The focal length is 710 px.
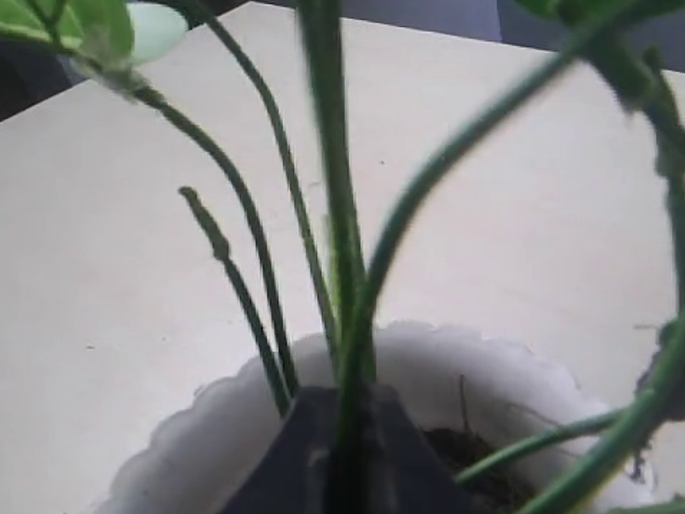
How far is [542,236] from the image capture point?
0.301m

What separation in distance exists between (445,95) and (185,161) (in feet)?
0.541

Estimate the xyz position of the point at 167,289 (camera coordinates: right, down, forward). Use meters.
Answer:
(-0.085, 0.016, 0.343)

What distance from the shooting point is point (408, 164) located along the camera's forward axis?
37.4 cm

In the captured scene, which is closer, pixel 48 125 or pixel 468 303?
pixel 468 303

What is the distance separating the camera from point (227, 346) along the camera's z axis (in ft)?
0.985

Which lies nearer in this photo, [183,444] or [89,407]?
[183,444]

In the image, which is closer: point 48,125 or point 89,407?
point 89,407

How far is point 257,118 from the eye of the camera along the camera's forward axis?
1.524 feet

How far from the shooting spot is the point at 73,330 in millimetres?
337

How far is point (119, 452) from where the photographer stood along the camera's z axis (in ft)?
0.885

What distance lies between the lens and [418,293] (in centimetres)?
29.4

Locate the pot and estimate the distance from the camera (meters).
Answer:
(165, 478), 0.164 meters

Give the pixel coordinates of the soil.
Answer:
(476, 463)

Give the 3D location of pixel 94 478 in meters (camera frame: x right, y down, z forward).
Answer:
(-0.091, 0.081, 0.263)

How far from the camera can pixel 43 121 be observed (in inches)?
22.02

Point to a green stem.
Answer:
[332,181]

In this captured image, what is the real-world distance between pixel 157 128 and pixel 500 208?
0.891 ft

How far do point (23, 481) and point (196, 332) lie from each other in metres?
0.086

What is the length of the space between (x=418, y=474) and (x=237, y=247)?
10.85 inches
